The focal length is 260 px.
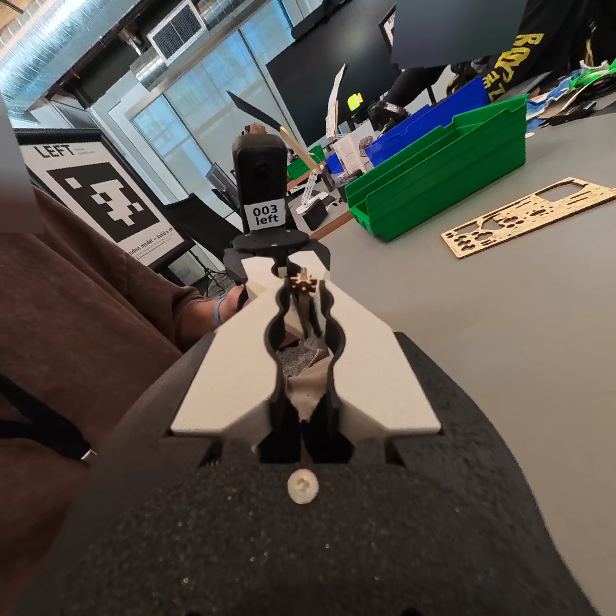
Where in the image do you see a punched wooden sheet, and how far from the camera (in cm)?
[530,216], 33.4 cm

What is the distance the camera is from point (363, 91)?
326.2 centimetres

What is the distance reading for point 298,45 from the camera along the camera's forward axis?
3.050 metres

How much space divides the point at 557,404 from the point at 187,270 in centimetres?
505.2

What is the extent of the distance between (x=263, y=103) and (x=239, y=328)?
5.666 metres

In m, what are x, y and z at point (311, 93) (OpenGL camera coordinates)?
(0.042, 2.694, -3.251)

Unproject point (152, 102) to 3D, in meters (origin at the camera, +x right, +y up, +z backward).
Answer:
(-2.517, 3.332, -4.184)

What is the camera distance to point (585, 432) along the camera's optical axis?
0.158 meters

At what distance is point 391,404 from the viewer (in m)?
0.069

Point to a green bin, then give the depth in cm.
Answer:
(443,186), 46.1 cm

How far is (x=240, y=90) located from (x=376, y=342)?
5.754 meters

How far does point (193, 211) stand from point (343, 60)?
10.488ft

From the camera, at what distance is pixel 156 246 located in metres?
0.609

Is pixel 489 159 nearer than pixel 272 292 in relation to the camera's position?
No

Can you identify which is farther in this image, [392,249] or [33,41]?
[33,41]

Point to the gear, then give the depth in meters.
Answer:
(303,283), 0.145 meters

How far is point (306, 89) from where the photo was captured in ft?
10.601

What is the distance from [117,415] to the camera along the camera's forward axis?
0.232m

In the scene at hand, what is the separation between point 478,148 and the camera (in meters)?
0.430

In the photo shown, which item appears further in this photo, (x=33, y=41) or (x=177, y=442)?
(x=33, y=41)
